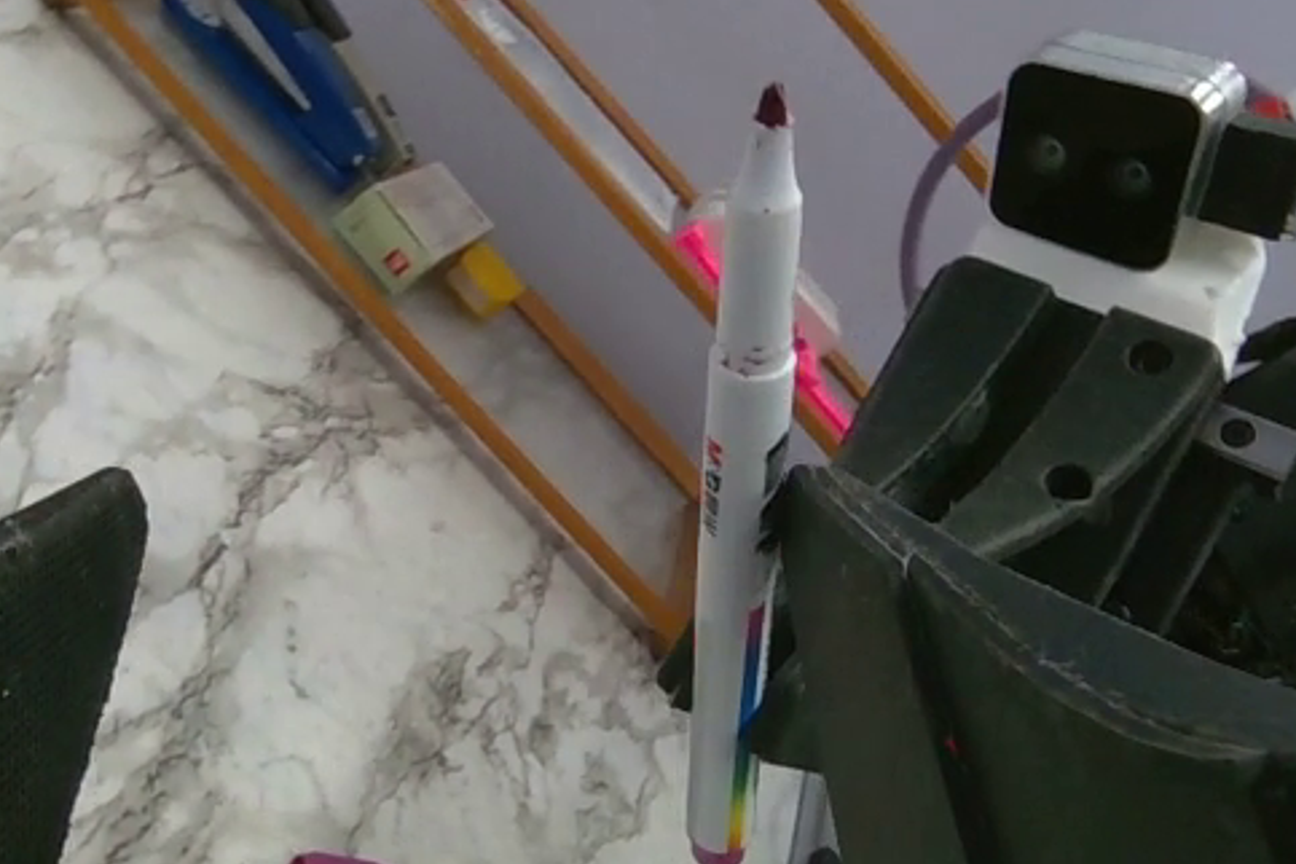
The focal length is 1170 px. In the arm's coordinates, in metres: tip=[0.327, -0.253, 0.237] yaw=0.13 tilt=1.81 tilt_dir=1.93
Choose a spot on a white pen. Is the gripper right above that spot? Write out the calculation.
White pen: pixel (752, 360)
Spot straight below the gripper: (458, 491)
Offset right in the image ≈ 0.009 m
Offset up in the image ≈ -0.006 m (as if seen from straight overhead; perspective puts the point's pixel above the landing spot)
Image right, in the arm's axes = (cos(yaw), sin(yaw)) = (cos(0.13), sin(0.13)) = (0.992, 0.130)
Image up, in the arm's axes = (-sin(yaw), cos(yaw)) = (-0.130, 0.992)
Move = offset right * image right + offset up * image up = 0.009 * (0.992, 0.130) + (-0.006) * (-0.130, 0.992) = (0.010, -0.005) m
New position = tip + move = (0.327, -0.253) + (0.010, -0.005) = (0.337, -0.258) m
Distance to move = sqrt(0.010^2 + (-0.005)^2) = 0.011 m
Lined up (within 0.02 m)? 0.011 < 0.02, so yes
